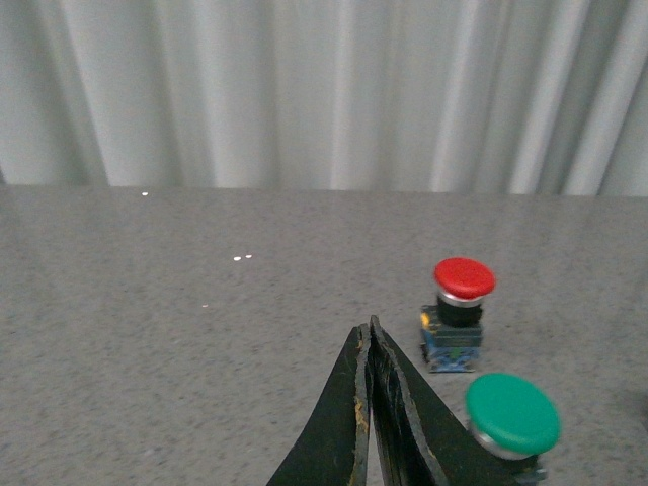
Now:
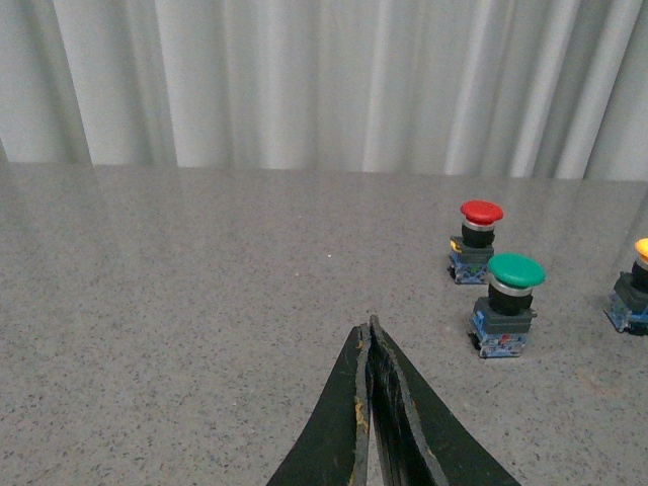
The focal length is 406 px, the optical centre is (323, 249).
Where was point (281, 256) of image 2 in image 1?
[197, 322]
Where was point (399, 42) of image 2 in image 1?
[370, 30]
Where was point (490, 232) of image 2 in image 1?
[475, 304]
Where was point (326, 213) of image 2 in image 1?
[274, 249]
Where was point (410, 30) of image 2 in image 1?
[383, 16]
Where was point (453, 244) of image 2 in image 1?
[424, 315]
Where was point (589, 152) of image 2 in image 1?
[606, 163]
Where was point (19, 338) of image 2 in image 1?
out of view
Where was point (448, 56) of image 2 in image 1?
[431, 47]
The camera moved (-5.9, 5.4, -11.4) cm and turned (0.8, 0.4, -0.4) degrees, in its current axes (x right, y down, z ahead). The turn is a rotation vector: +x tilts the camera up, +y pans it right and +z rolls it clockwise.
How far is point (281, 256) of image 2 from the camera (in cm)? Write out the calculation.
Same point in image 1: (197, 322)
Lens distortion: small
Without the rotation = (197, 322) rotated by (-0.8, -0.4, 0.4) degrees = (193, 327)
Disparity in x = 193 − 281 = -88 px
Pixels from centre = 193 − 323 = -130 px
Depth = (focal length × move right − pixels from centre × move ahead) ÷ disparity = (406 × (-5.9) − (-130) × (-11.4)) ÷ (-88) = (-2395.4 − 1482) ÷ (-88) = -3877.4 ÷ (-88) = 44.1 cm
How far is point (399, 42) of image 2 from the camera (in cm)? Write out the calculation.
Same point in image 1: (370, 30)
Lens distortion: small
Without the rotation = (370, 30) rotated by (-0.8, -0.4, 0.4) degrees = (368, 38)
Disparity in x = 368 − 399 = -31 px
Pixels from centre = 368 − 323 = 45 px
Depth = (focal length × move right − pixels from centre × move ahead) ÷ disparity = (406 × (-5.9) − 45 × (-11.4)) ÷ (-31) = (-2395.4 − (-513)) ÷ (-31) = -1882.4 ÷ (-31) = 60.7 cm
